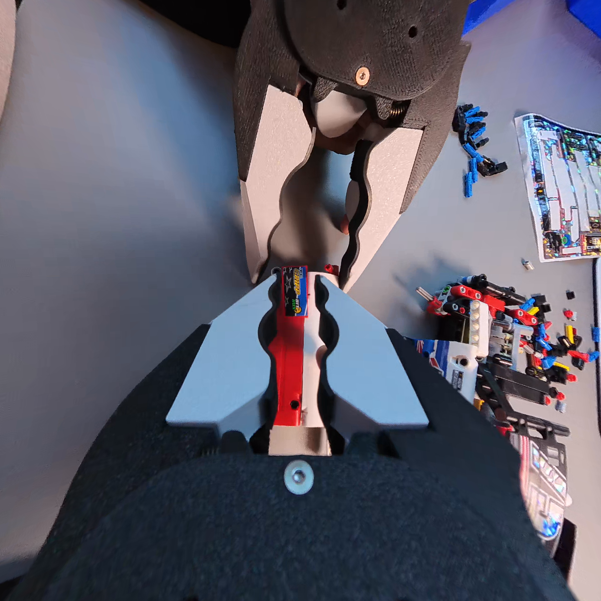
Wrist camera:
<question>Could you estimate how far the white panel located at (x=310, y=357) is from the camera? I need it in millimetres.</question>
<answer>Looks like 156 mm.</answer>
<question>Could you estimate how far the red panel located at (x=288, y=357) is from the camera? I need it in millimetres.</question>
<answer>Looks like 153 mm.</answer>
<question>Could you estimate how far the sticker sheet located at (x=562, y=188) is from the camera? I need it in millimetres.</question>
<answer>Looks like 282 mm.</answer>
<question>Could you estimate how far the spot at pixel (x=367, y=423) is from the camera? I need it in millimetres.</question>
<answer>Looks like 64 mm.</answer>
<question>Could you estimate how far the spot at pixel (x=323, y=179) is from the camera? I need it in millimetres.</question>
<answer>Looks like 198 mm.</answer>
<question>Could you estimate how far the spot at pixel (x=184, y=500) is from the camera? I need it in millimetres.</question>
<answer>Looks like 46 mm.</answer>
